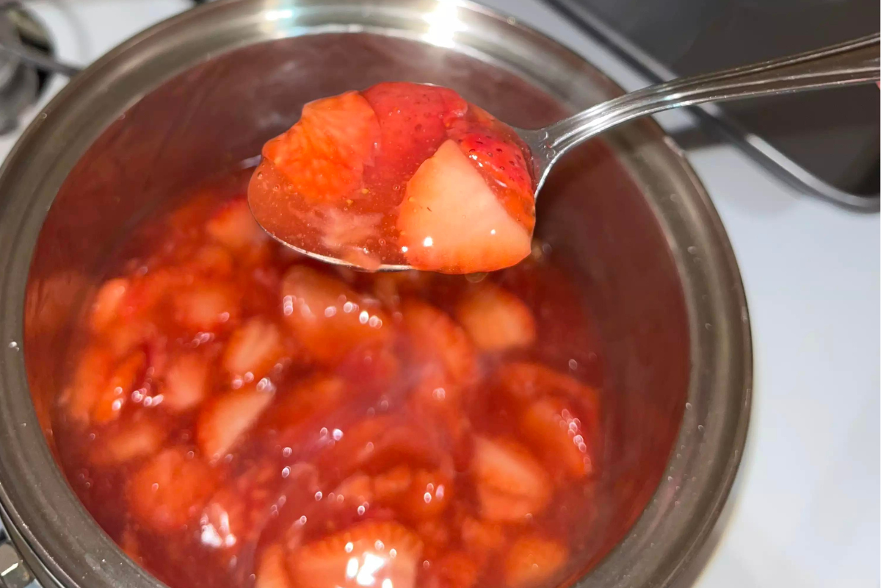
Ignore everything else; how wide is the sliced strawberry at (457, 219)? (in m)
Answer: 0.023 m.
